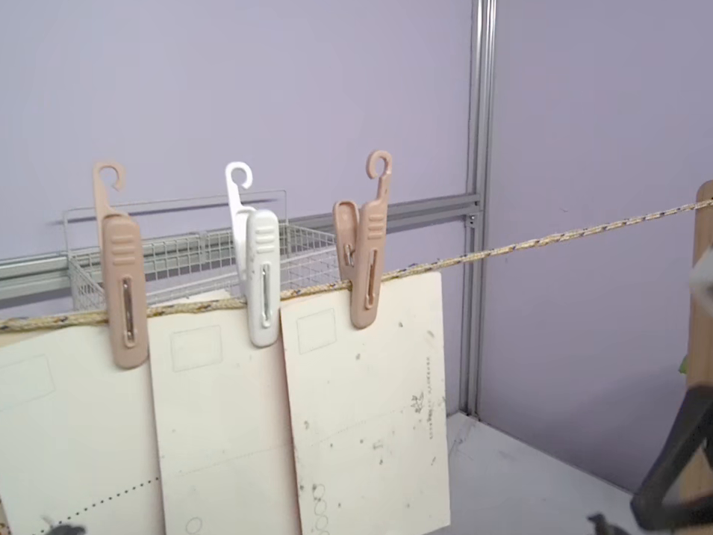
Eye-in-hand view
Prompt: Taking depth into account, what's the distance between the surface at (266, 149) and the outermost cream card at (366, 440)? Roughly is fine.
Response: Roughly 449mm.

Prompt: Give the depth of the surface at (363, 142) relative to the camera. Roughly is fine.
Response: It's 738mm away.

Prompt: From this vantage point, how far off is the outermost cream card at (366, 440)? Roughly is fine.
Response: 256mm or so.

